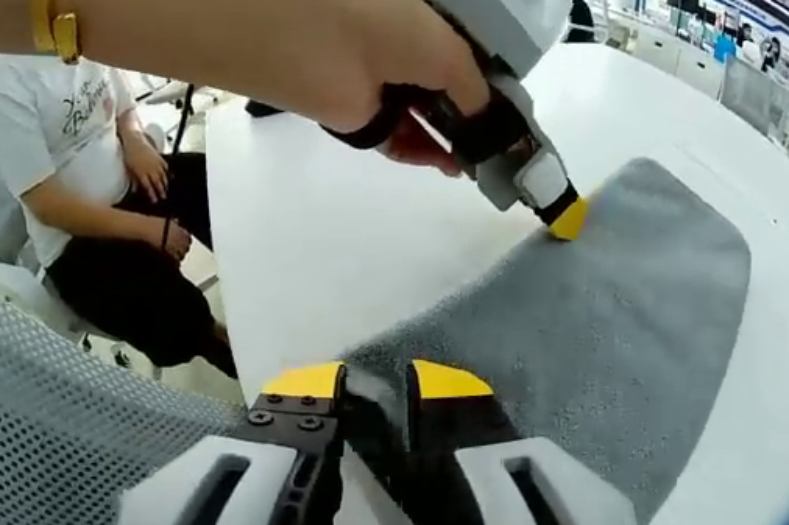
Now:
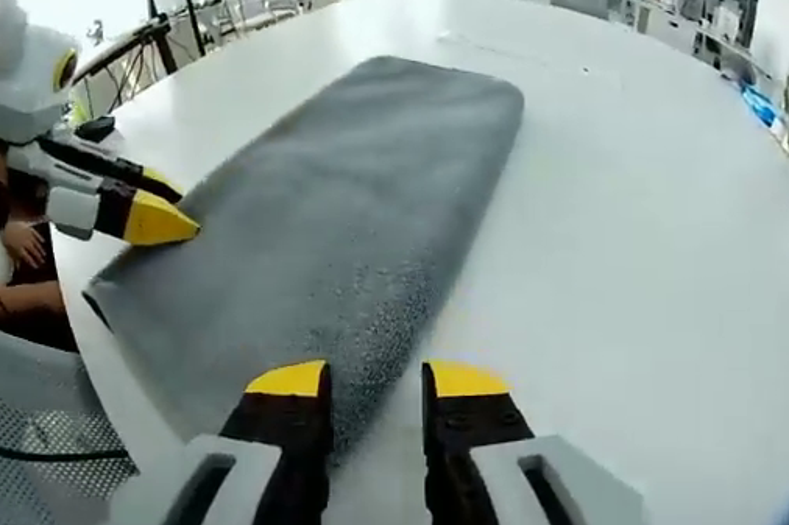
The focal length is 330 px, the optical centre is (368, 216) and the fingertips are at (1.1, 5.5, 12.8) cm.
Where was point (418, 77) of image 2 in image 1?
[679, 200]
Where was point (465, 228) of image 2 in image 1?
[705, 400]
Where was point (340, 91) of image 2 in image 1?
[619, 191]
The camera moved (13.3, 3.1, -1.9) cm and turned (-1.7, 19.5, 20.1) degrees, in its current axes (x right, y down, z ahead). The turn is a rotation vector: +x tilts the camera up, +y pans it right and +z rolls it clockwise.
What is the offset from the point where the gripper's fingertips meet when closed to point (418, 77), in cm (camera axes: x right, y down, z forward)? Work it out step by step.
In image 1: (679, 200)
Lens distortion: too large to triangulate
Depth ~ 29.3 cm
Right of the camera ~ 4.8 cm
Down from the camera ~ -13.4 cm
From the fingertips = (right, down, depth) - fingertips = (4.8, -13.4, 29.3) - (1.1, 5.5, 12.8) = (3.7, -18.9, 16.5) cm
Between the fingers? no
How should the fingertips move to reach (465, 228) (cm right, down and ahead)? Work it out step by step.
In image 1: (705, 400)
Lens distortion: too large to triangulate
Depth ~ 17.6 cm
Right of the camera = (x - centre x) * depth / focal length = (465 - 368) * 17.6 / 330 = 5.2 cm
Down from the camera = (y - centre y) * depth / focal length = (228 - 216) * 17.6 / 330 = 0.6 cm
From the fingertips = (right, down, depth) - fingertips = (5.2, 0.6, 17.6) - (1.1, 5.5, 12.8) = (4.1, -4.9, 4.8) cm
Between the fingers? no
